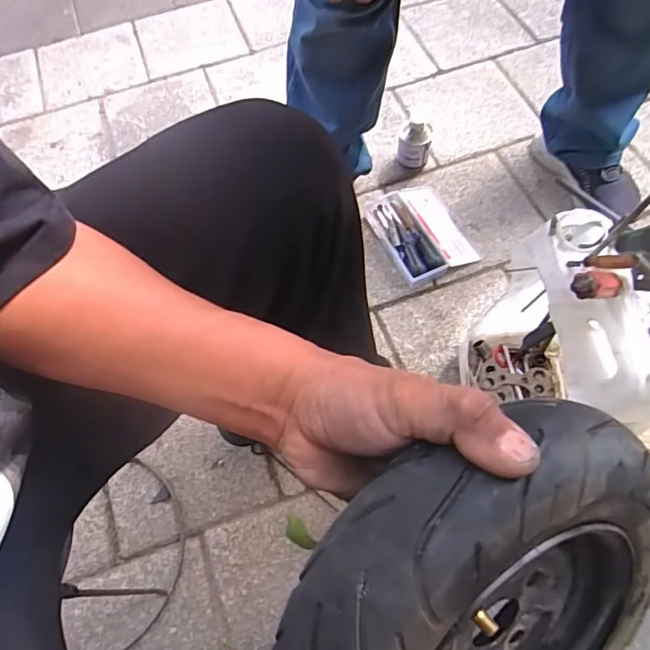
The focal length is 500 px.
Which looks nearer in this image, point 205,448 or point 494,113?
point 205,448

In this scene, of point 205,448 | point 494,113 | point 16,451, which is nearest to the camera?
point 16,451

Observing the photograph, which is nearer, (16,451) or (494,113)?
(16,451)

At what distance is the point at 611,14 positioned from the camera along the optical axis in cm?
67.8

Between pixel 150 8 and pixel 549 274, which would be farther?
pixel 150 8

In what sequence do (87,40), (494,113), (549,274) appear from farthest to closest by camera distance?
(87,40)
(494,113)
(549,274)

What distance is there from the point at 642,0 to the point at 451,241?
1.388 feet

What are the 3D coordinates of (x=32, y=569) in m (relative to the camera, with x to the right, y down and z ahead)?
(-0.215, 0.179, 0.363)

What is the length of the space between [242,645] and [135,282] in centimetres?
58.0

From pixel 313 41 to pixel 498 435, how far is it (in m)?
0.64

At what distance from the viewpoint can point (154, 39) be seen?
1192 mm

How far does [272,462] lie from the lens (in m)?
0.77

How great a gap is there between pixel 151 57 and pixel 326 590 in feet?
4.19

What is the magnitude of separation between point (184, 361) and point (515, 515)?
185 mm

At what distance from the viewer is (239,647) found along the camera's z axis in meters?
0.66

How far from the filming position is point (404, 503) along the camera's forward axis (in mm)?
214

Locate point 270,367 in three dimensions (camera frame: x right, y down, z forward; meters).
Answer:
(-0.030, 0.023, 0.276)

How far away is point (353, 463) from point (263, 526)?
509mm

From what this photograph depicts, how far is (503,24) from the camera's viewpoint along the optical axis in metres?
1.19

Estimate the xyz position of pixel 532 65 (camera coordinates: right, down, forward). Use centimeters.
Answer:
(46.5, -58.2, 111.2)

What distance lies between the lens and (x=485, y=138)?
1.04 metres

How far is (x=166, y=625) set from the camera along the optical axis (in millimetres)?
678

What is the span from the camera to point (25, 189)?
273 mm
